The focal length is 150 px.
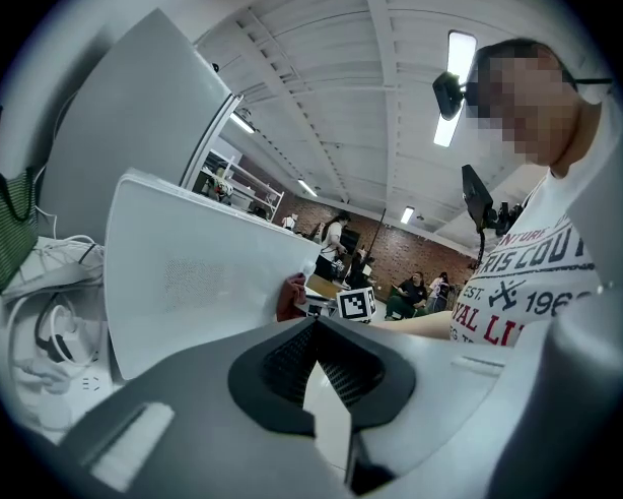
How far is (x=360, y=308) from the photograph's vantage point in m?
0.292

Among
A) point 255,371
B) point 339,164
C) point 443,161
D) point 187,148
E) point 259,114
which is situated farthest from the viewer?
point 339,164

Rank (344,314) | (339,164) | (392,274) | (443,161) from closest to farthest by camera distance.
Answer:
(344,314) → (443,161) → (339,164) → (392,274)

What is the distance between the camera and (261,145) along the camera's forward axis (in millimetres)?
3520

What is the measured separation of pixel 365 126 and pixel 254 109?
2.192m

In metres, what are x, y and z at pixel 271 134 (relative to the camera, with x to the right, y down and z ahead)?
(-0.977, -2.779, 3.125)

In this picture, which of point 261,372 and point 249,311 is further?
point 249,311

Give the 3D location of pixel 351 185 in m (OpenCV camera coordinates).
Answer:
(1.207, -1.924, 4.322)

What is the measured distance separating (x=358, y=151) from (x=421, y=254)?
12.682ft

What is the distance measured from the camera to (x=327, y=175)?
432.5 cm

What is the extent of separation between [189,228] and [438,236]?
6056 mm

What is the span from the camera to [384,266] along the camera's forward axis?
4.869 metres

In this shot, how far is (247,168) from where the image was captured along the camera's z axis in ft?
16.049

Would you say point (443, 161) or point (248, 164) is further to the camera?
point (248, 164)

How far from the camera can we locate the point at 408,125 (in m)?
1.539

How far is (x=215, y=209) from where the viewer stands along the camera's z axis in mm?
159

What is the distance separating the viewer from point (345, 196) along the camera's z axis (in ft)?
16.284

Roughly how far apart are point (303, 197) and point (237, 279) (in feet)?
18.996

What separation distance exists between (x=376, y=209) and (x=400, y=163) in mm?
2478

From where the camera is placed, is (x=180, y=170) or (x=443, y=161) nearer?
(x=180, y=170)

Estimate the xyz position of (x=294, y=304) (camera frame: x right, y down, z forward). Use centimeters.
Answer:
(-4.1, 13.6, 36.7)

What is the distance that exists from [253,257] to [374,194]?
4.764 meters

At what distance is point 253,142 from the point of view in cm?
347.1
